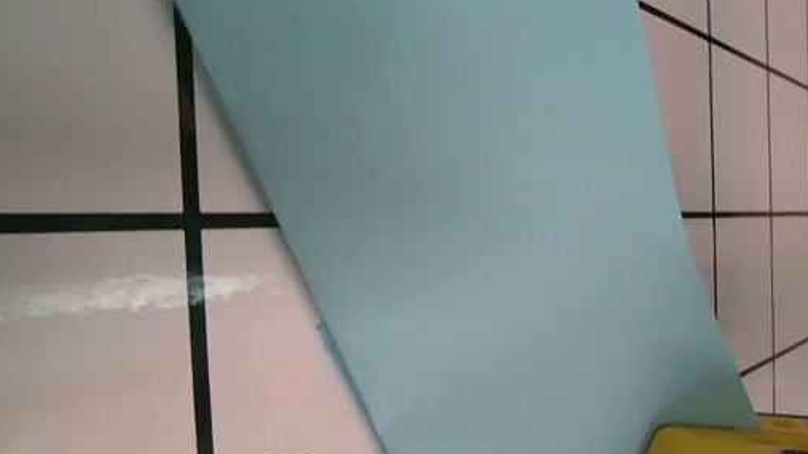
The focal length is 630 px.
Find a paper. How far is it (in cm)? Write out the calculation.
Pixel: (423, 45)
Endpoints: (293, 252), (652, 87)
Size in pixels = sqrt((652 - 293)**2 + (252 - 87)**2) = 395 px
Real size ~ 10.7 cm
Depth = focal length * real size / size in pixels = 630 * 10.7 / 395 = 17.1 cm
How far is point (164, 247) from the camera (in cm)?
14.0
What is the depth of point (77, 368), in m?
0.127
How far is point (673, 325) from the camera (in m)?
0.187
